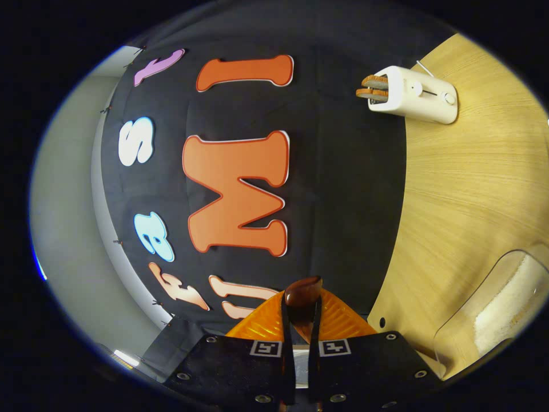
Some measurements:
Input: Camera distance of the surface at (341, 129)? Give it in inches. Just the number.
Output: 16.8
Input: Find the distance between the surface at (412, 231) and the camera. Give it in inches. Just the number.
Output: 16.6
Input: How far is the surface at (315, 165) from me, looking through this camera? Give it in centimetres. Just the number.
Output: 45.9
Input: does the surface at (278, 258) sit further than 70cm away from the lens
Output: no
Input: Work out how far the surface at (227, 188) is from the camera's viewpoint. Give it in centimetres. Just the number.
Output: 49.5
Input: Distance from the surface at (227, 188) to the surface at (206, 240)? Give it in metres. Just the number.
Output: 0.206
